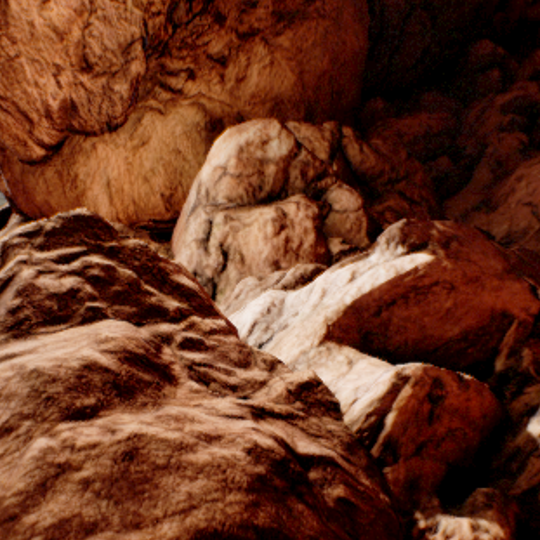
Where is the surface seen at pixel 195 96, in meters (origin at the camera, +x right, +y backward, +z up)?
(-4.22, -31.55, 9.21)

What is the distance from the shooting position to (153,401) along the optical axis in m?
9.68

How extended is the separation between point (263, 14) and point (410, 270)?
24851mm

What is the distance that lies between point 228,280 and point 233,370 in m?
11.8

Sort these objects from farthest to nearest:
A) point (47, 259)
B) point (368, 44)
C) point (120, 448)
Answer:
1. point (368, 44)
2. point (47, 259)
3. point (120, 448)

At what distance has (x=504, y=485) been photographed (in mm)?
11635

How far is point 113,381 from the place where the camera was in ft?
32.4

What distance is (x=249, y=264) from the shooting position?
24248 millimetres

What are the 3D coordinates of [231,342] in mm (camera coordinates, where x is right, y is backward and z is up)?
(-995, -13773, -1894)

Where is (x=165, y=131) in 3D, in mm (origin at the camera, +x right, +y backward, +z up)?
(-5804, -31146, 7338)

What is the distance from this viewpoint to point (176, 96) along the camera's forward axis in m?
31.4

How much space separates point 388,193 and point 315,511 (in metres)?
24.7

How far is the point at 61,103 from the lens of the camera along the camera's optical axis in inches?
1120

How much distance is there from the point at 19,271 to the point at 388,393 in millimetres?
9073

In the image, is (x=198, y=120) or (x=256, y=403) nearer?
(x=256, y=403)

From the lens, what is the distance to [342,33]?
3474cm

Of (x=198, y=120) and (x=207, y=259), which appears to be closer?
(x=207, y=259)

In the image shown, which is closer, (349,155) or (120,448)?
(120,448)

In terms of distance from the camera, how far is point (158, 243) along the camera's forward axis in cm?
3232

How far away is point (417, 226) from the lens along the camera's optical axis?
47.9 feet

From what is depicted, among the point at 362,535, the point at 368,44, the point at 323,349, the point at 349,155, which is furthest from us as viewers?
the point at 368,44

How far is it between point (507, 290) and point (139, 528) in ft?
33.6

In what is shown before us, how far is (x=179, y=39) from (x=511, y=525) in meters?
30.1
